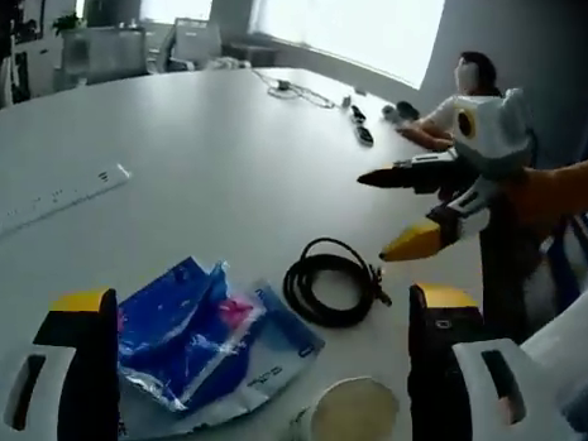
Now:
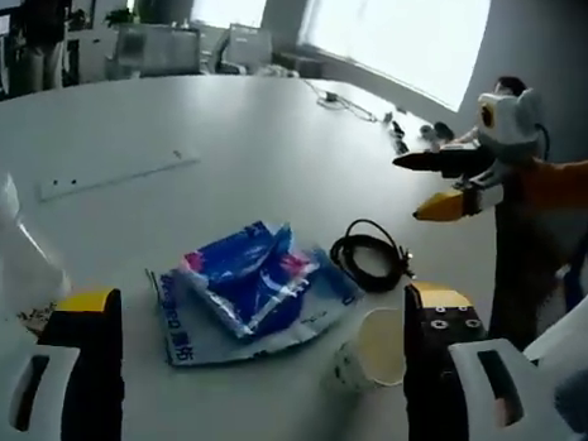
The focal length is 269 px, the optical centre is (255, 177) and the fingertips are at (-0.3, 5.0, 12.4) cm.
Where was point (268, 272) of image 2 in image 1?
[200, 331]
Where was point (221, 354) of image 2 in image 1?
[156, 429]
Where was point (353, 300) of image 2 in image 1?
[312, 350]
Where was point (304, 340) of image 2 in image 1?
[252, 408]
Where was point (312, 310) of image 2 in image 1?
[262, 367]
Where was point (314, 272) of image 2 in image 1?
[260, 319]
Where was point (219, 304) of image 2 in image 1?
[138, 382]
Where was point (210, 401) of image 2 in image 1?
out of view
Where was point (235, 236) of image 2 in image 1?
[161, 282]
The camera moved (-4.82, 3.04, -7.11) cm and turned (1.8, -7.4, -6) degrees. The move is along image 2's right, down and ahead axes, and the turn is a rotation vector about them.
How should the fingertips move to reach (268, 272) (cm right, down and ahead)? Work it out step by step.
In image 1: (200, 331)
Lens distortion: too large to triangulate
Estimated depth ≈ 27.2 cm
Right of the camera ≈ 1.4 cm
Down from the camera ≈ 10.1 cm
From the fingertips = (right, down, depth) - fingertips = (1.4, 10.1, 27.2) - (-0.3, 5.0, 12.4) = (1.7, 5.1, 14.8) cm
Between the fingers? no
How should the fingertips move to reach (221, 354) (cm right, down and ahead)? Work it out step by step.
In image 1: (156, 429)
Lens distortion: too large to triangulate
Estimated depth ≈ 19.6 cm
Right of the camera ≈ -2.9 cm
Down from the camera ≈ 15.4 cm
From the fingertips = (right, down, depth) - fingertips = (-2.9, 15.4, 19.6) - (-0.3, 5.0, 12.4) = (-2.6, 10.4, 7.2) cm
Between the fingers? no
